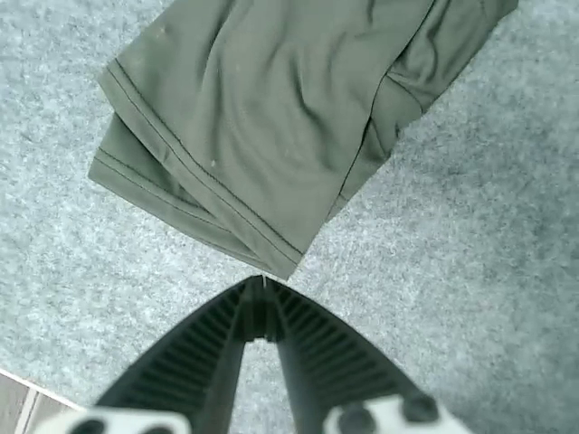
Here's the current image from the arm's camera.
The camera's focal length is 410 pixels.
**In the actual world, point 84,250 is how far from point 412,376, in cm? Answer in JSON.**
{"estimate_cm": 22.3}

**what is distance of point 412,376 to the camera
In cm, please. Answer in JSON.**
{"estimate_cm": 25.2}

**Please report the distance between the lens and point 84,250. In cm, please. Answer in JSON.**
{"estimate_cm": 26.7}

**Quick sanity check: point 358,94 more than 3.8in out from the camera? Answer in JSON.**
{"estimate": true}

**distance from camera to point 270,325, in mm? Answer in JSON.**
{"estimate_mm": 121}

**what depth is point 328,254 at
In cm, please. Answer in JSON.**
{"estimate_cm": 25.1}

